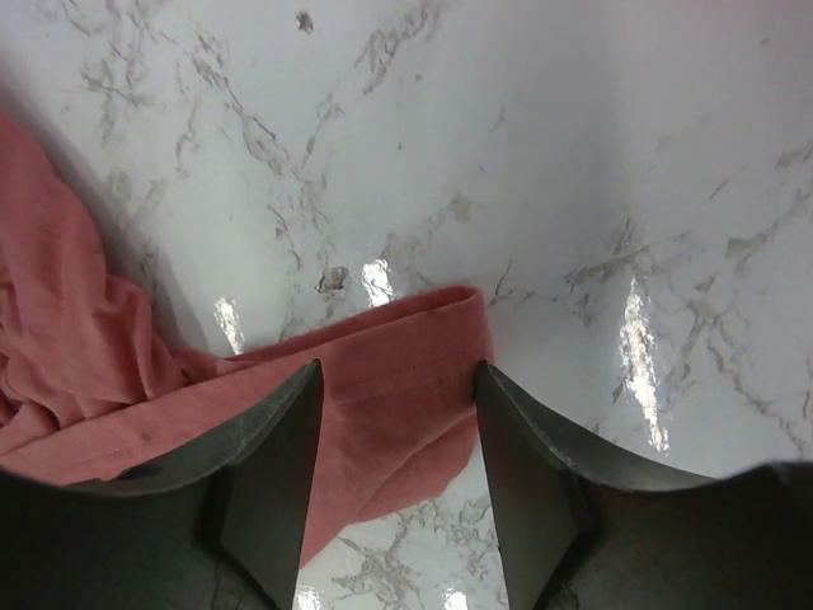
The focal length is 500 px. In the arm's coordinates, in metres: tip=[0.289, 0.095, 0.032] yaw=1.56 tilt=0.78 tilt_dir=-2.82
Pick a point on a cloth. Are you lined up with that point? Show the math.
Cloth: at (99, 399)
Spot straight below the gripper: (398, 374)
Offset right in the picture ≈ -0.115 m
Offset up in the picture ≈ -0.017 m
Picture right, in the arm's axes = (cos(yaw), sin(yaw)) = (cos(1.56), sin(1.56)) = (0.011, 1.000)
Picture up, in the arm's axes = (-sin(yaw), cos(yaw)) = (-1.000, 0.011)
Move = offset right · picture right + offset up · picture up = -0.115 · (0.011, 1.000) + (-0.017) · (-1.000, 0.011) = (0.016, -0.115) m
Goal = tip + move = (0.289, 0.095) + (0.016, -0.115) = (0.305, -0.020) m
Distance to move = √(0.016² + (-0.115)²) = 0.116 m
Lined up (within 0.02 m)? 0.116 ≥ 0.02, so no
